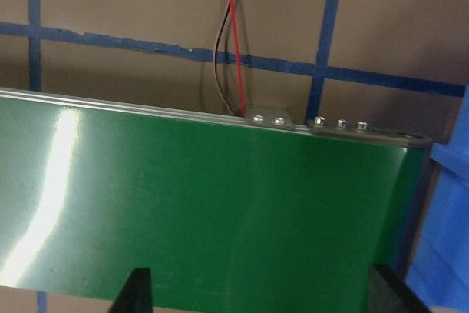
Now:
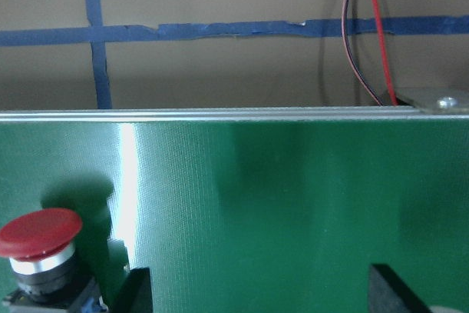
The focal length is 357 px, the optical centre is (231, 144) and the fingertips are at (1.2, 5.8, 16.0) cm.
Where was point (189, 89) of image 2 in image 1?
[104, 85]
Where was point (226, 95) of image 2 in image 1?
[131, 93]
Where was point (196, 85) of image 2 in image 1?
[109, 82]
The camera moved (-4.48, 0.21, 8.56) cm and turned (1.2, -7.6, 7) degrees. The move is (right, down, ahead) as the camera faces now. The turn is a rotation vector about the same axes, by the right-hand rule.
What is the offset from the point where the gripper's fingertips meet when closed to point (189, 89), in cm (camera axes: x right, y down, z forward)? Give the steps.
Same point in image 1: (104, 85)
Lens distortion: small
Corrected for the turn = (104, 85) rotated by (-1.2, 7.6, -7) degrees = (150, 107)
Shift in x = 150 - 189 = -39 px
Pixels from centre = 150 - 231 = -81 px
Depth = (focal length * move right - pixels from centre * move ahead) / shift = (357 * (-4.48) - (-81) * 8.56) / (-39) = (-1599.36 - (-693.36)) / (-39) = -906 / (-39) = 23.2 cm
Right of the camera = (x - centre x) * depth / focal length = (189 - 231) * 23.2 / 357 = -2.7 cm
Down from the camera = (y - centre y) * depth / focal length = (89 - 144) * 23.2 / 357 = -3.6 cm
From the fingertips = (right, down, depth) - fingertips = (-2.7, -3.6, 23.2) - (1.2, 5.8, 16.0) = (-3.9, -9.4, 7.2) cm
Between the fingers? no
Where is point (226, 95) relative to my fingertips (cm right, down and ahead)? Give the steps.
Same point in image 1: (131, 93)
Lens distortion: small
Corrected for the turn = (131, 93) rotated by (-1.2, 7.6, -7) degrees = (176, 111)
Shift in x = 176 - 226 = -50 px
Pixels from centre = 176 - 231 = -55 px
Depth = (focal length * move right - pixels from centre * move ahead) / shift = (357 * (-4.48) - (-55) * 8.56) / (-50) = (-1599.36 - (-470.8)) / (-50) = -1128.56 / (-50) = 22.6 cm
Right of the camera = (x - centre x) * depth / focal length = (226 - 231) * 22.6 / 357 = -0.3 cm
Down from the camera = (y - centre y) * depth / focal length = (95 - 144) * 22.6 / 357 = -3.1 cm
From the fingertips = (right, down, depth) - fingertips = (-0.3, -3.1, 22.6) - (1.2, 5.8, 16.0) = (-1.5, -8.9, 6.6) cm
Between the fingers? no
